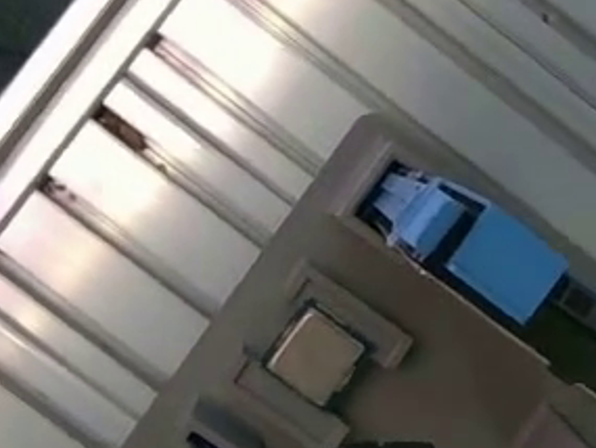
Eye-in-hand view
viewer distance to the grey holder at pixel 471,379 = 37.2 cm.
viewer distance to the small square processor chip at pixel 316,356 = 35.9 cm.
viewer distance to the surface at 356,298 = 36.0 cm.
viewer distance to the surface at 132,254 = 37.8 cm.
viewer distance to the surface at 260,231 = 37.5 cm.
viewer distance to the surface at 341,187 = 36.3 cm.
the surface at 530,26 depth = 36.6 cm.
